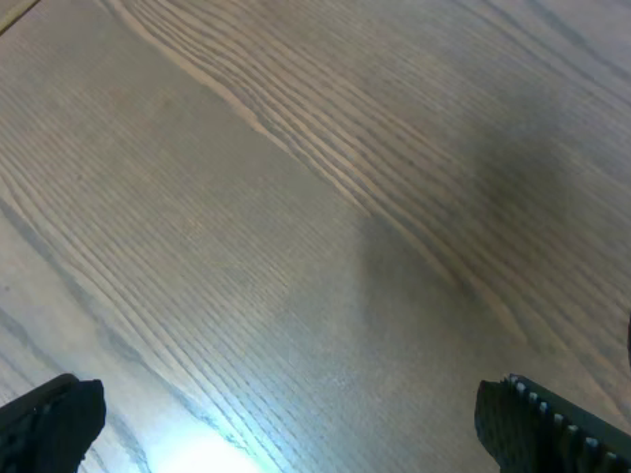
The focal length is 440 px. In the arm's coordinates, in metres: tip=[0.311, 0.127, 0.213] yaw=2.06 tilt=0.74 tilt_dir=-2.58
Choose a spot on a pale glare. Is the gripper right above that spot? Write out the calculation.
Pale glare: pixel (209, 465)
Spot straight below the gripper: (309, 381)
Error right in the picture: about -0.068 m
Error up in the picture: about -0.056 m
Picture right, in the arm's axes = (cos(yaw), sin(yaw)) = (cos(2.06), sin(2.06)) = (-0.470, 0.883)
Picture up, in the arm's axes = (-sin(yaw), cos(yaw)) = (-0.883, -0.470)
Move = error right * picture right + error up * picture up = -0.068 * (-0.470, 0.883) + (-0.056) * (-0.883, -0.470) = (0.081, -0.034) m
New position = tip + move = (0.311, 0.127) + (0.081, -0.034) = (0.392, 0.093) m
Length of the move = sqrt(0.081^2 + (-0.034)^2) = 0.088 m
Lined up (within 0.02 m)? 0.088 >= 0.02, so no
